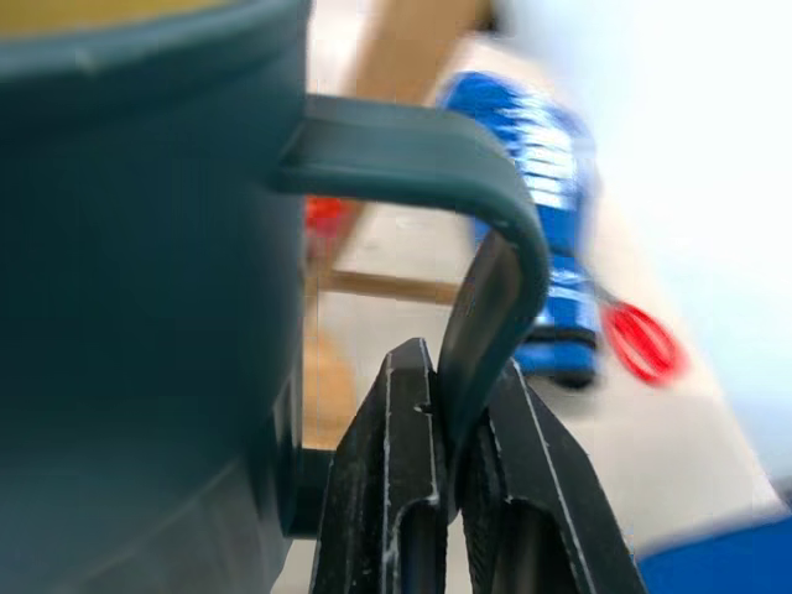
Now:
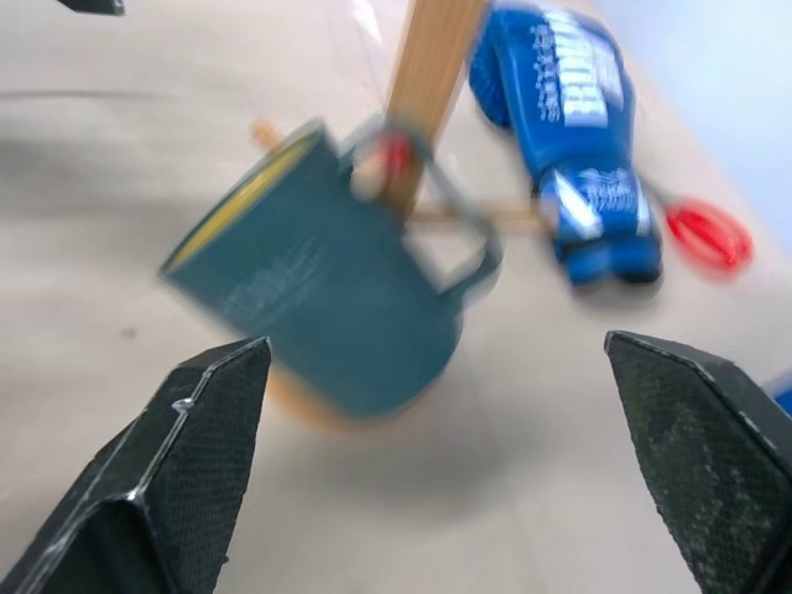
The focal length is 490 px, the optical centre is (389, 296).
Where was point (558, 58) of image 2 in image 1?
[525, 145]
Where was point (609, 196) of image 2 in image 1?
[553, 293]
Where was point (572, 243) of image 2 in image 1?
hidden
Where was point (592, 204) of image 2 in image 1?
hidden
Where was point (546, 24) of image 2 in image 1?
[516, 107]
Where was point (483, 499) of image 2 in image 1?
out of view
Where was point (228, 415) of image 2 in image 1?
on the gripper
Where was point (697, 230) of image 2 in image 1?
[633, 338]
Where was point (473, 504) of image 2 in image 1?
out of view
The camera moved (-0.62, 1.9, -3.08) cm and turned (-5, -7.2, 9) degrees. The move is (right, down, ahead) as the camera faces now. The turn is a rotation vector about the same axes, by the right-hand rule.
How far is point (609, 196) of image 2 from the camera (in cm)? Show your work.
Match in image 1: (553, 293)
Lens distortion: small
Without the rotation = (553, 293) rotated by (5, 7.2, -9) degrees = (620, 217)
Shift in y = 217 - 196 = 21 px
Pixels from centre = 217 - 296 = -79 px
Depth = (focal length * move down - pixels from centre * move ahead) / shift = (490 * 1.9 - (-79) * (-3.08)) / 21 = (931 - 243.32) / 21 = 687.68 / 21 = 32.7 cm
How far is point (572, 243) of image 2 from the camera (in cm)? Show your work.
Match in image 1: hidden, so can't triangulate
Estimated depth ~ 32.0 cm
